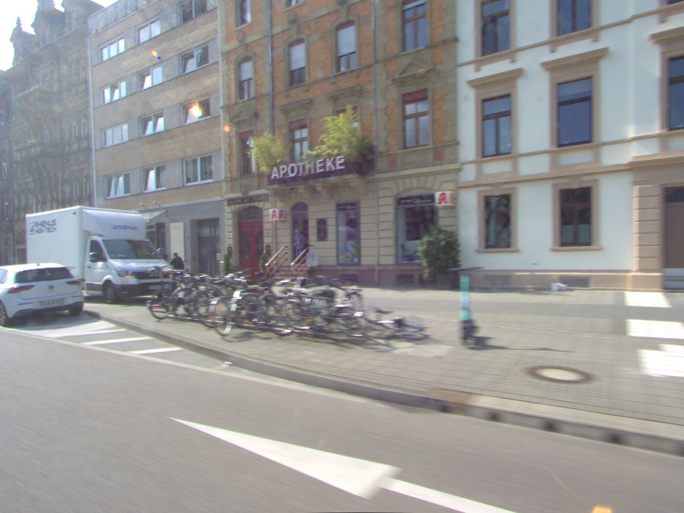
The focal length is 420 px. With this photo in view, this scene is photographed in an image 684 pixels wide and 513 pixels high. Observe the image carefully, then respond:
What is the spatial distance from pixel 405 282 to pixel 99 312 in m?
10.8

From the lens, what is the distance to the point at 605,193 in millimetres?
13333

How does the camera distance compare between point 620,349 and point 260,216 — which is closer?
point 620,349

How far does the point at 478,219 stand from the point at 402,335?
9.84 meters

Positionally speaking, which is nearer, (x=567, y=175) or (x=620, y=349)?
(x=620, y=349)

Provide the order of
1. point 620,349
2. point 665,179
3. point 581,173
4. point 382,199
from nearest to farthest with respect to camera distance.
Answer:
point 620,349 < point 665,179 < point 581,173 < point 382,199

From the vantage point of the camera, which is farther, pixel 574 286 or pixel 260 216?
pixel 260 216

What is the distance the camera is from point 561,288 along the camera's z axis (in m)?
14.0

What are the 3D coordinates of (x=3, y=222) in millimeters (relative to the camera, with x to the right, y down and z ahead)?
(-30941, -2982, 39733)

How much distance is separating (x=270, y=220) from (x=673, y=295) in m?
16.2

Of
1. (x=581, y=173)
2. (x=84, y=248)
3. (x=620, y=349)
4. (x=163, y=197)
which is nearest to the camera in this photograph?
(x=620, y=349)

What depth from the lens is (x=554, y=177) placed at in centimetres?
1396

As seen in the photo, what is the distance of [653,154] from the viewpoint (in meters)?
12.5

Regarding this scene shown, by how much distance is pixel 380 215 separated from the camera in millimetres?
17800

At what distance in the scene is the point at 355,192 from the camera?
18.5 metres

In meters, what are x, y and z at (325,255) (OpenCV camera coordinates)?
(-0.78, -0.05, 19.58)

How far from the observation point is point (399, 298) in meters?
14.0

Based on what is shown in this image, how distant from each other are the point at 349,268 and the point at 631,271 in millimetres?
10501

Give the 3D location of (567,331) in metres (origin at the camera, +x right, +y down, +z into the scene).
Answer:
(4.32, 1.39, 7.86)

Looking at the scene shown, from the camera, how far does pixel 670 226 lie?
1254 centimetres

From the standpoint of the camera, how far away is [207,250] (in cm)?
2503

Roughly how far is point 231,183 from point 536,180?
597 inches

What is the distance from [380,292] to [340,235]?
9.38 meters
